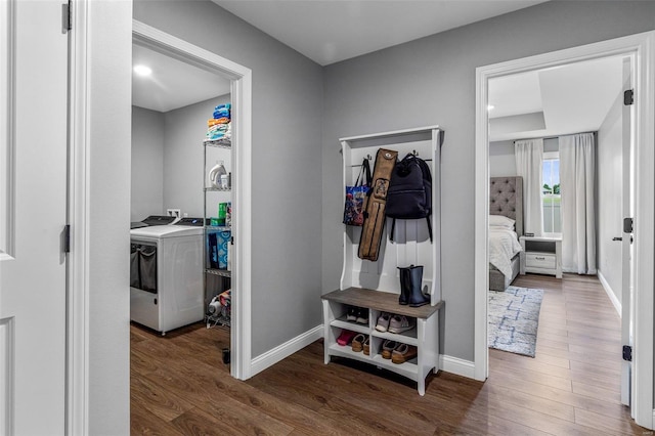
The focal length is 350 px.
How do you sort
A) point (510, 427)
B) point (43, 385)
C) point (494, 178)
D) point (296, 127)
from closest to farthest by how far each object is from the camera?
point (43, 385)
point (510, 427)
point (296, 127)
point (494, 178)

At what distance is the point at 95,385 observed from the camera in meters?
1.22

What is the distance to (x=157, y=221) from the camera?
4.37 meters

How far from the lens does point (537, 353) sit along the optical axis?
2826mm

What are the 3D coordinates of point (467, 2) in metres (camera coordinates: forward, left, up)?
(2.19, -0.88, 1.35)

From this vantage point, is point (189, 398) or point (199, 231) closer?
point (189, 398)

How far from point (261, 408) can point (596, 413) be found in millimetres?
1939

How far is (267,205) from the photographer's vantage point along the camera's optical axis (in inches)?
103

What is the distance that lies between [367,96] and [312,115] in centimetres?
50

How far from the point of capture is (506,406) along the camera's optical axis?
2.09m

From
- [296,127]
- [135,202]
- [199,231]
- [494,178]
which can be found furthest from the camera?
[494,178]

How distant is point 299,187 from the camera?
2928mm

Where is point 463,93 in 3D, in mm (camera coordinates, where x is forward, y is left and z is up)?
(2461, -957, 877)

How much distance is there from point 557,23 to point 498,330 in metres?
2.57

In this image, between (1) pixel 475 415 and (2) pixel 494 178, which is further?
(2) pixel 494 178

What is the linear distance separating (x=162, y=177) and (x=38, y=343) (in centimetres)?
385

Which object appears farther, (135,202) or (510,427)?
(135,202)

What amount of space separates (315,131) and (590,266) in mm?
5429

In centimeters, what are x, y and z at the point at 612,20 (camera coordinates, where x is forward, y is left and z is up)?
(197, -161, 111)

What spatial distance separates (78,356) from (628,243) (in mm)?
2747

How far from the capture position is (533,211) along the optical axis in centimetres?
621

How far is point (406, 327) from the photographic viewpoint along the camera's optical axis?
8.16 feet

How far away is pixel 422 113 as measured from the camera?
264 centimetres
